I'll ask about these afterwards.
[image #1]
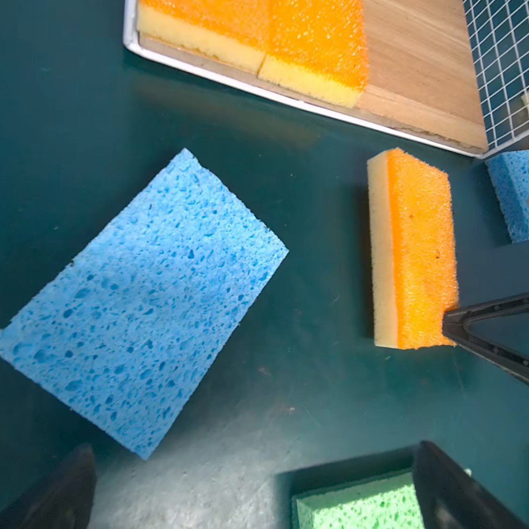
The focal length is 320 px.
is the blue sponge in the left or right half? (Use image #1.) left
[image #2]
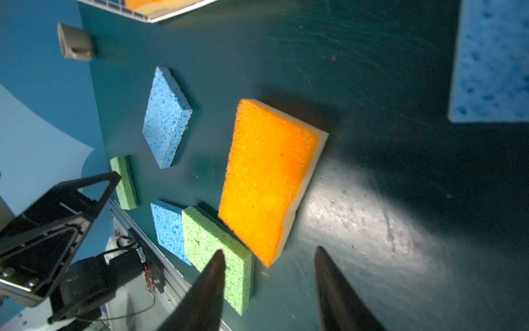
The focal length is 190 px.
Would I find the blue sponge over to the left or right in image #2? left
